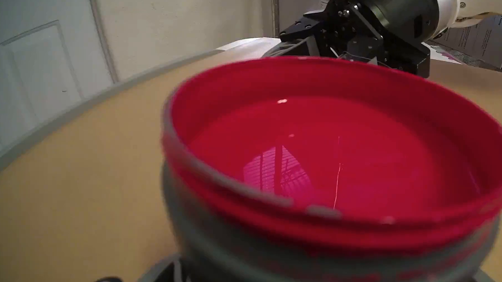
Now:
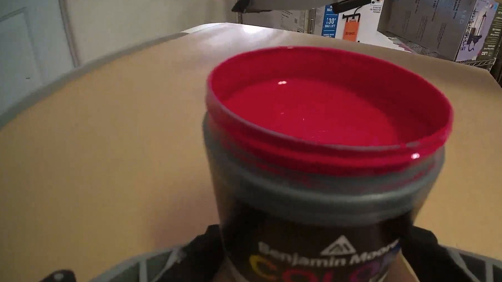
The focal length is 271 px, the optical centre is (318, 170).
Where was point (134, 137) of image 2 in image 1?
[156, 180]
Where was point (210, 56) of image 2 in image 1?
hidden
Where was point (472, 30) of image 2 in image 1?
out of view
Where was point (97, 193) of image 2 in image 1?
[107, 258]
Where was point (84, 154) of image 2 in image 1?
[97, 201]
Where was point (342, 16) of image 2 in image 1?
hidden
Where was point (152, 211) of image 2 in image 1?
out of view
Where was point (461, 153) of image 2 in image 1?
out of view
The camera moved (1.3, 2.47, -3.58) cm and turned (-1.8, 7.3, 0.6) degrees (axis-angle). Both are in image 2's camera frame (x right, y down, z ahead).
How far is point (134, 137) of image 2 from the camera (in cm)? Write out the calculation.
In image 1: (156, 180)
Lens distortion: too large to triangulate
Estimated depth ≈ 17.3 cm
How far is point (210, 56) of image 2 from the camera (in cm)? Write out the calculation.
In image 1: hidden, so can't triangulate
Estimated depth ≈ 30.7 cm
